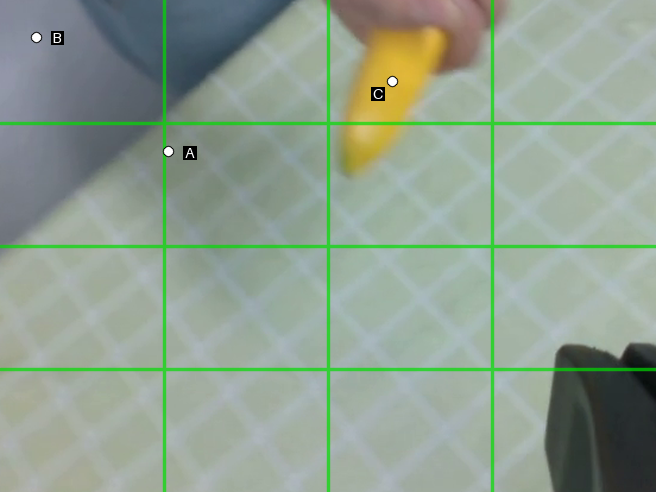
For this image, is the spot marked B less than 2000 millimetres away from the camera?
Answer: Yep.
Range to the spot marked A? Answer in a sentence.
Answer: The distance between the lens and the spot marked A is 620 millimetres.
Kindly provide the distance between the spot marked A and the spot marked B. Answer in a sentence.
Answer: Between the spot marked A and the spot marked B, the distance is 256 millimetres.
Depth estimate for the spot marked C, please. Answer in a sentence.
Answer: Looking through the camera, the spot marked C is about 348 millimetres away.
